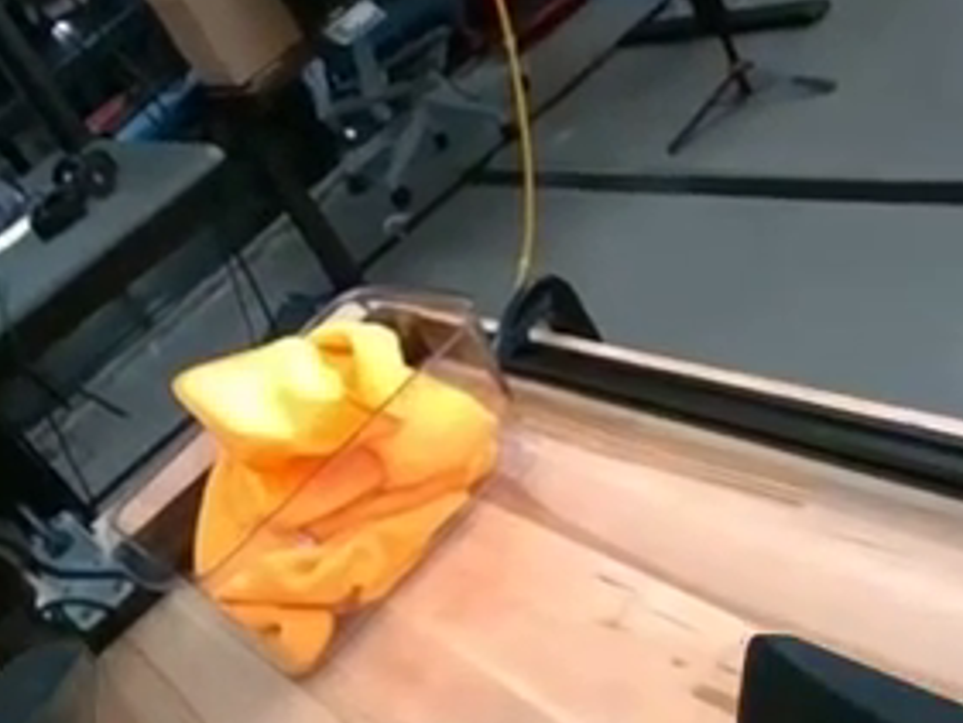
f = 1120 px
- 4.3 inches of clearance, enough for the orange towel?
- No
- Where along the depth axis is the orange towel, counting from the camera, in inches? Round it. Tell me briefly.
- Relative to the camera, the orange towel sits at a depth of 25 inches.
